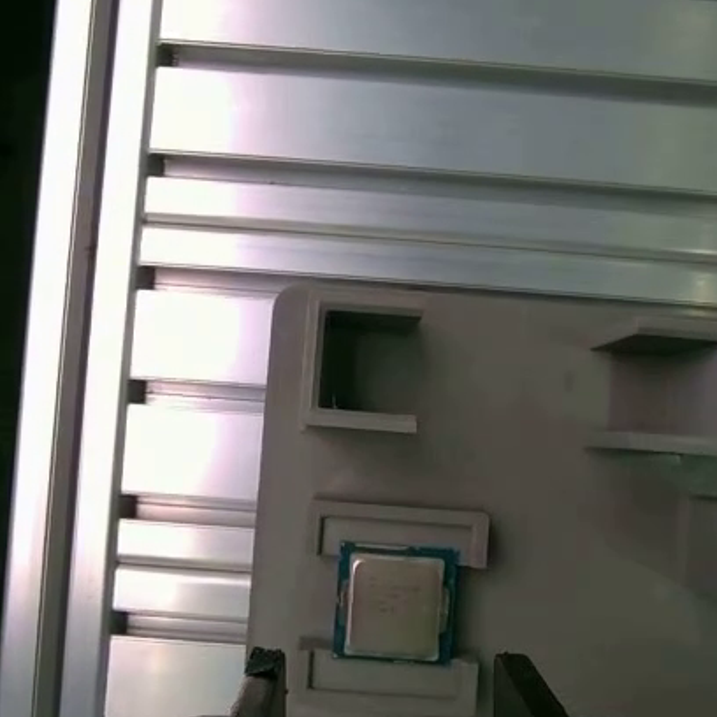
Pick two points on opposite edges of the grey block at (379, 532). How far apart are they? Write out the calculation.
True size ≈ 5.7 cm
Edges: (310, 527), (487, 540)
Size in the image = √((487 − 310)² + (540 − 527)²) = 177 px
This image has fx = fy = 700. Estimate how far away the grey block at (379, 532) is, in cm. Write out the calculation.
Distance from the camera = focal length × true size / size in the image = 700 × 5.7 / 177 = 22.5 cm
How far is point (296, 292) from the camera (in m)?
0.237
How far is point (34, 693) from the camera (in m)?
0.237
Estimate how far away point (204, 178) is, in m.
0.246
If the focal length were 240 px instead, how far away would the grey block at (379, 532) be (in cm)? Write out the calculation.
Distance from the camera = focal length × true size / size in the image = 240 × 5.7 / 177 = 7.7 cm
